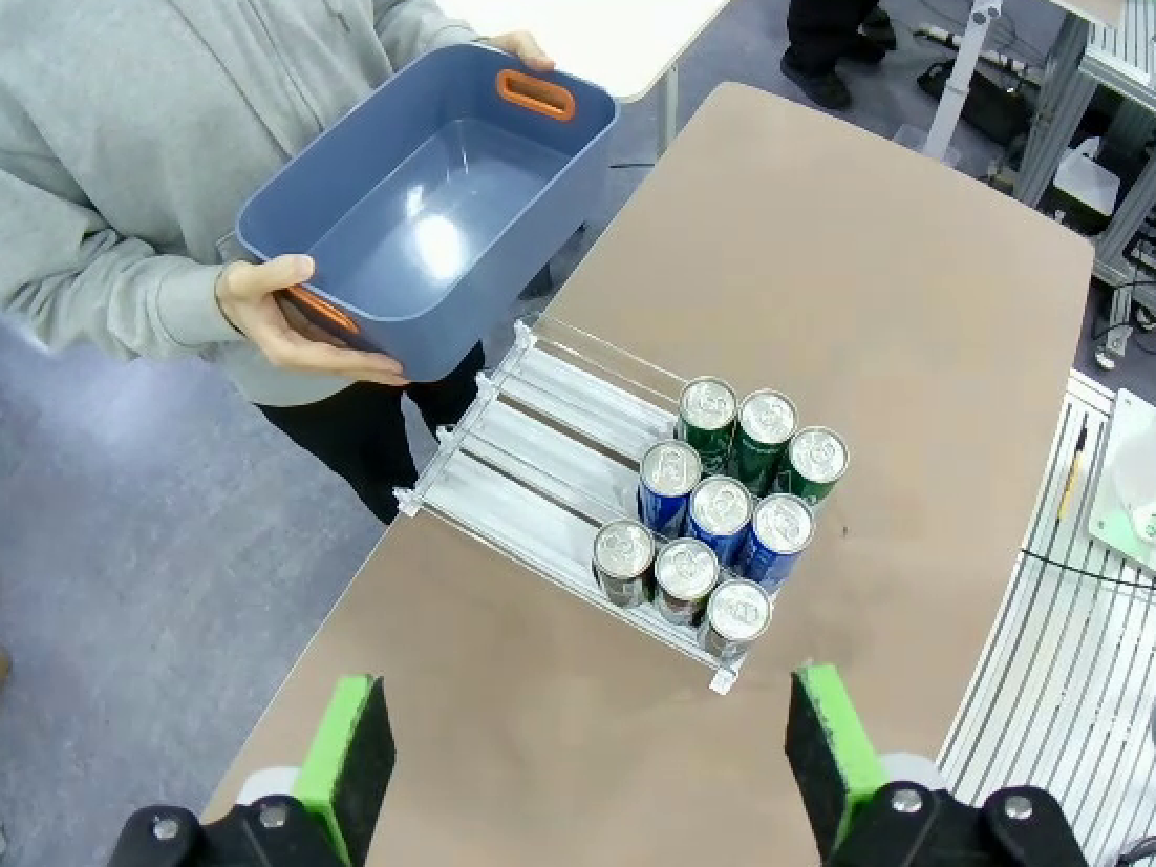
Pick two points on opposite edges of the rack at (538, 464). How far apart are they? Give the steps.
Actual size ≈ 25.8 cm
Opposite edges: (565, 588), (685, 380)
Size in pixels = √((685 - 565)² + (588 - 380)²) = 240 px
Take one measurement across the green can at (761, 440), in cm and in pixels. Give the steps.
Actual size ≈ 4.5 cm
Opposite edges: (736, 429), (784, 451)
Size in pixels = √((784 - 736)² + (451 - 429)²) = 53 px
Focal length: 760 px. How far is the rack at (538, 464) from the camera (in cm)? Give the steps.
Distance = focal length × actual size / size in pixels = 760 × 25.8 / 240 = 81.7 cm
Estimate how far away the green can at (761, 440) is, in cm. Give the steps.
Distance = focal length × actual size / size in pixels = 760 × 4.5 / 53 = 64.5 cm
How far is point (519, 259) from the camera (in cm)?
54.4
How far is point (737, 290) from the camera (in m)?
0.86
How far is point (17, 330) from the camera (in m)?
2.08
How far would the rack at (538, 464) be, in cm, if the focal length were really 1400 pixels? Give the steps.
Distance = focal length × actual size / size in pixels = 1400 × 25.8 / 240 = 150.5 cm
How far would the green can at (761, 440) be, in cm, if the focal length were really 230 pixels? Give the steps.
Distance = focal length × actual size / size in pixels = 230 × 4.5 / 53 = 19.5 cm
